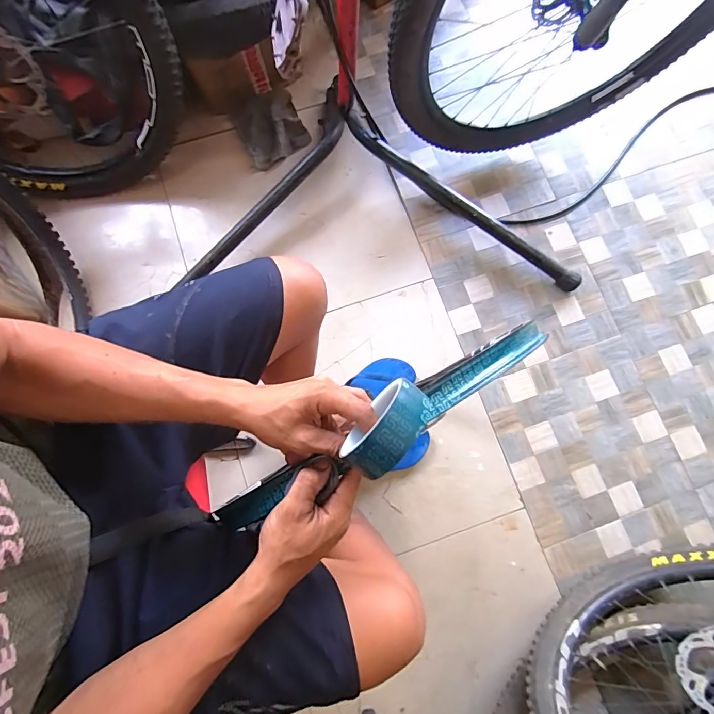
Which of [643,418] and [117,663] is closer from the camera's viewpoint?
[117,663]

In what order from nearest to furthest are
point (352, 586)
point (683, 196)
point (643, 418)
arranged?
1. point (352, 586)
2. point (643, 418)
3. point (683, 196)

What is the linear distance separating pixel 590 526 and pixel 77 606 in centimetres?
100.3

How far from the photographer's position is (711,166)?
1133 mm

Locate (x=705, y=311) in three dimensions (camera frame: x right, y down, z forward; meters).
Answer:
(0.888, -0.115, 1.052)

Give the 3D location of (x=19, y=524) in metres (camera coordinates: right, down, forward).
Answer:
(-0.227, 0.113, 0.278)

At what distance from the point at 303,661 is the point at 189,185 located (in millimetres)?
1121

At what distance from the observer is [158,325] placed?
48.2 cm

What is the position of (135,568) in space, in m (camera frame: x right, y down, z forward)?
(-0.225, 0.215, 0.419)

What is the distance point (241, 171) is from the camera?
112.7 cm

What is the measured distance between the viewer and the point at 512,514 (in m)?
0.96

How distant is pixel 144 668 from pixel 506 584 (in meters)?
0.82

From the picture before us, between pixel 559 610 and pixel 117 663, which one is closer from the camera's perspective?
pixel 117 663

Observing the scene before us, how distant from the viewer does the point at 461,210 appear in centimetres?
103.7

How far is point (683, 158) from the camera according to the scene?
3.734 ft

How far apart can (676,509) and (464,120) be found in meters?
1.03

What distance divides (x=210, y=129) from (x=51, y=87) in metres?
0.36

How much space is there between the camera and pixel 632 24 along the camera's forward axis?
2.721 ft

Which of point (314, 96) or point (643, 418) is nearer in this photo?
point (643, 418)

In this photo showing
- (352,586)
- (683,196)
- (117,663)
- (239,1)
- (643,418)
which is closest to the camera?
(117,663)

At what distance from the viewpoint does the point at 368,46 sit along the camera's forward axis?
118.7 cm

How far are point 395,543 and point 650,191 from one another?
113.3cm

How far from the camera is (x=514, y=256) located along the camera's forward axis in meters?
1.07
